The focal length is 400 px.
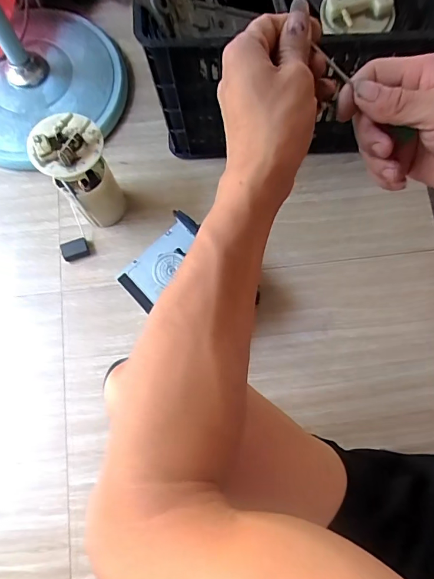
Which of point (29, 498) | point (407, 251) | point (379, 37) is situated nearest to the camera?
point (379, 37)

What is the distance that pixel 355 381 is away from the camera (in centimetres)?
74.2

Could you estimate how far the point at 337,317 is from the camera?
79.1 centimetres

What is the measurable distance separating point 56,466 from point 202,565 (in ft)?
2.220

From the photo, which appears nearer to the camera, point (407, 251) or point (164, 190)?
point (407, 251)

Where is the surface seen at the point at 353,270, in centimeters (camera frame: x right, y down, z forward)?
(28.3, -3.6, 80.0)

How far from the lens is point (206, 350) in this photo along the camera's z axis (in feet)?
0.768

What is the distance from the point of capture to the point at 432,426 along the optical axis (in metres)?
0.698

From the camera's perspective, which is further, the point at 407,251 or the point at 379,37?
the point at 407,251

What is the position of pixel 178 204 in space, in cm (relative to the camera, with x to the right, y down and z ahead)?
(-7.7, -17.2, 86.6)

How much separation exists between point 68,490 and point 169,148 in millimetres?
714

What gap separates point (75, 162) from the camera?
2.269 feet

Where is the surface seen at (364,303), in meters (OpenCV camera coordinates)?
(0.304, 0.032, 0.791)

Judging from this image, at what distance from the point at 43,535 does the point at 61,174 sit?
631 mm

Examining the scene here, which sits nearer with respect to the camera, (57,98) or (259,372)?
(259,372)

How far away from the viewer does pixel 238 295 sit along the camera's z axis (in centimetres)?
25.7

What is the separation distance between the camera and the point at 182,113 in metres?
0.793

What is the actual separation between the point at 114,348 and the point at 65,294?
15.4 centimetres

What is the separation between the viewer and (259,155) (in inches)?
10.58

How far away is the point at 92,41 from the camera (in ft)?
3.065

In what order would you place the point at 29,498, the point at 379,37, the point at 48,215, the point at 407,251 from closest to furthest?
1. the point at 379,37
2. the point at 29,498
3. the point at 407,251
4. the point at 48,215

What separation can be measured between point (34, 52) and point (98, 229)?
399mm

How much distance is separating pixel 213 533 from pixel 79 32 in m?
1.043
